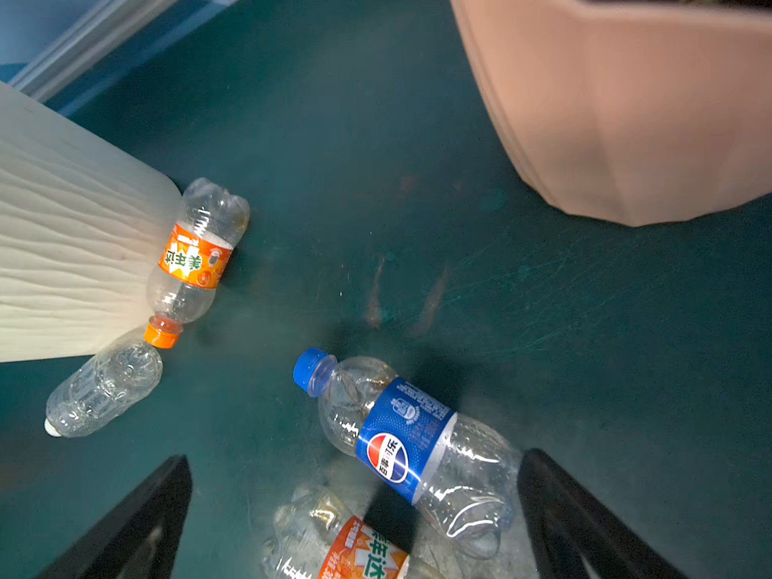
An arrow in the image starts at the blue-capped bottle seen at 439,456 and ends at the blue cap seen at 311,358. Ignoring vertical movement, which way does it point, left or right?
left
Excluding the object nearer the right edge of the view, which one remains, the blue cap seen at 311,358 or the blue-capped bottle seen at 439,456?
the blue cap
